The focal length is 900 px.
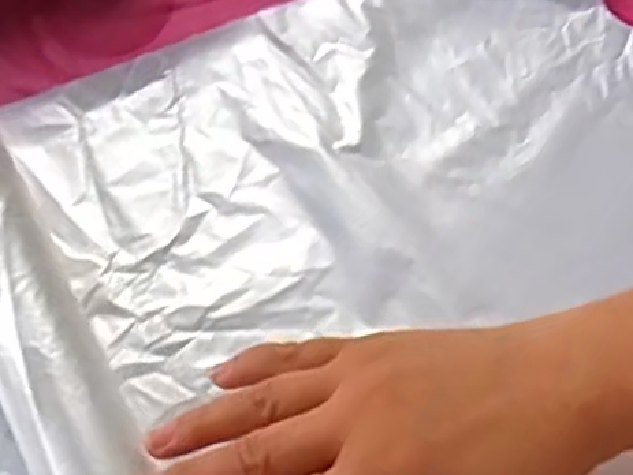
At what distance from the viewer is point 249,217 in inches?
15.55

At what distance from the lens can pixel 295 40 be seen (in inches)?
17.26

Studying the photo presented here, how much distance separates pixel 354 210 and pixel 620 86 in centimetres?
14.9

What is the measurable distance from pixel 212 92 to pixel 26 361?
16.3 cm

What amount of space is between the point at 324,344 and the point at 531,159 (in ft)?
0.495

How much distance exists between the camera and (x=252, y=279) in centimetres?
38.1

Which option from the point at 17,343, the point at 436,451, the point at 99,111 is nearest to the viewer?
the point at 436,451

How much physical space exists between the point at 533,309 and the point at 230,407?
0.459 feet

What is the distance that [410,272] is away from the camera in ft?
1.259

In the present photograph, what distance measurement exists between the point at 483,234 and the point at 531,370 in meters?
0.107

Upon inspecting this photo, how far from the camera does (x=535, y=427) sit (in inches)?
11.16

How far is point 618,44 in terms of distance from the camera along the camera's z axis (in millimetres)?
445

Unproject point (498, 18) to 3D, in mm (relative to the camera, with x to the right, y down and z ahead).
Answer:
(92, -111, 452)

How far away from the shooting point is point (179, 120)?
417 mm

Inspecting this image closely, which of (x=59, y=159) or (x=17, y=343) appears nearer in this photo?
(x=17, y=343)

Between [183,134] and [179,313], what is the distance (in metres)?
0.089

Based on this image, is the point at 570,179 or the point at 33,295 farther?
the point at 570,179

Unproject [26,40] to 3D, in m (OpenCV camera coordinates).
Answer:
(-0.142, -0.097, 0.438)

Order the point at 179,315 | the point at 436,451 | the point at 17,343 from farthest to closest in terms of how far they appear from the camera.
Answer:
the point at 179,315 → the point at 17,343 → the point at 436,451

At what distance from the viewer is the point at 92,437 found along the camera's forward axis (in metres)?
0.313

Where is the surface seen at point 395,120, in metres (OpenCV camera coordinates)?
(0.037, -0.055, 0.421)

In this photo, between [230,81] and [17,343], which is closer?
[17,343]

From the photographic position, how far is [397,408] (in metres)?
0.285
